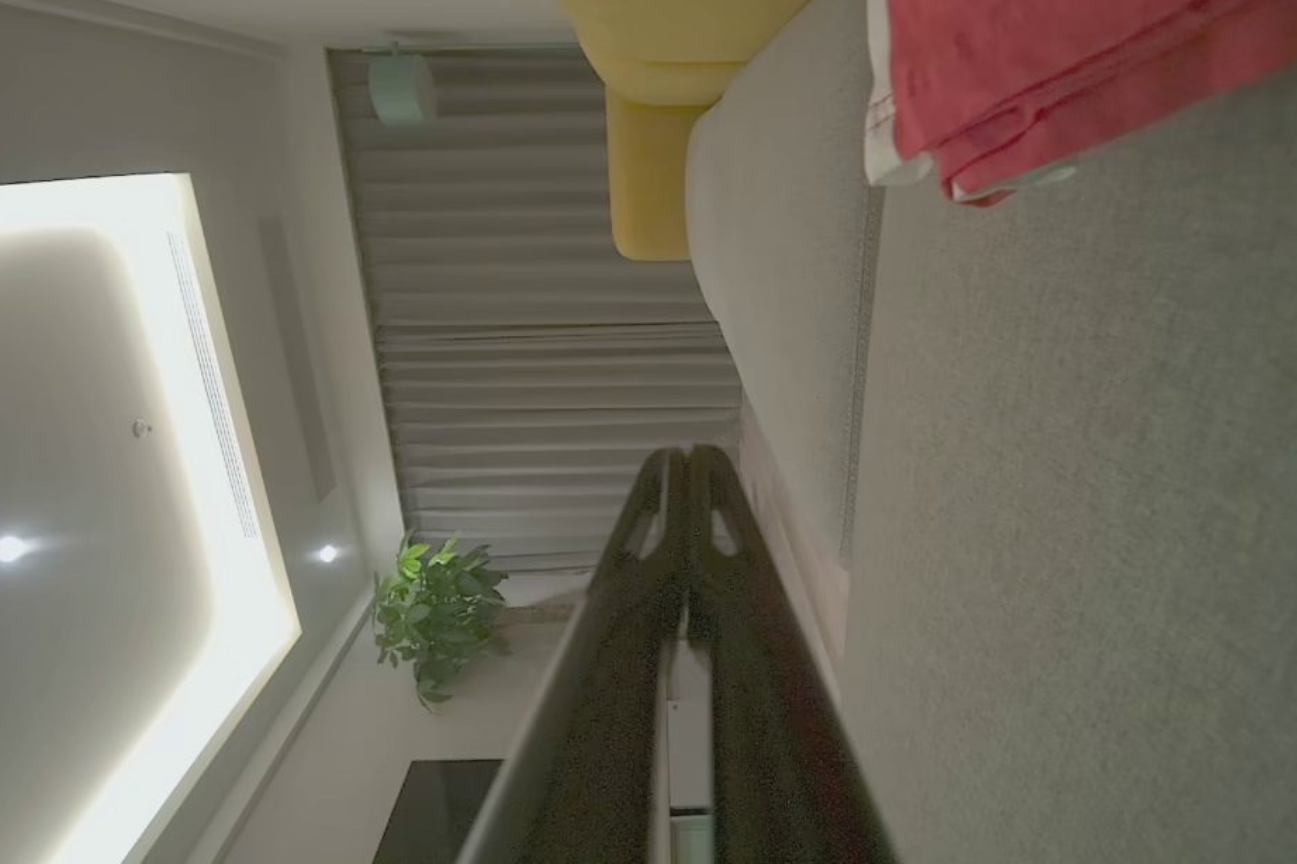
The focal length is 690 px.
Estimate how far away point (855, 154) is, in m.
0.54
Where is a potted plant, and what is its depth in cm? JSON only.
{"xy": [438, 601], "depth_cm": 335.2}
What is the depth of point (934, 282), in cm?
28.8
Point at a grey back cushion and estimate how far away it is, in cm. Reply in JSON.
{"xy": [782, 204], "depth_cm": 69.1}
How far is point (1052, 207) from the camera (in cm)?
20.1
